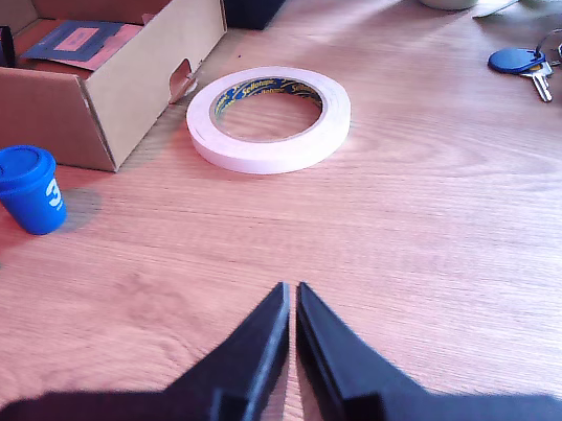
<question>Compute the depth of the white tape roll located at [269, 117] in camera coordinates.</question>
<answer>339 millimeters or so.</answer>
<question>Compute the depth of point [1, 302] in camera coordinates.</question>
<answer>239 millimeters or so.</answer>
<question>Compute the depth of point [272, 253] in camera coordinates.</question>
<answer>252 millimeters or so.</answer>
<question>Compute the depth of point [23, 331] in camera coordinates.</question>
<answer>227 millimeters or so.</answer>
